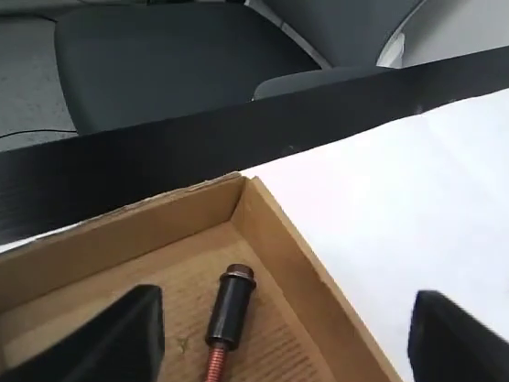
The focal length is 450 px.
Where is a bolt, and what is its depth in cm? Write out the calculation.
Position in the image: (238, 283)
Endpoints: (206, 333), (239, 342)
Size in pixels = √((239 - 206)² + (342 - 333)²) = 34 px
Actual size ≈ 1.7 cm
Depth = focal length · actual size / size in pixels = 450 · 1.7 / 34 = 22.5 cm
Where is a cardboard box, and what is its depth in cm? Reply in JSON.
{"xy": [309, 375], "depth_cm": 24.3}
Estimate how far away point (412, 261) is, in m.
0.305
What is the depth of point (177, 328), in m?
0.239
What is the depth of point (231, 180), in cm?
25.7
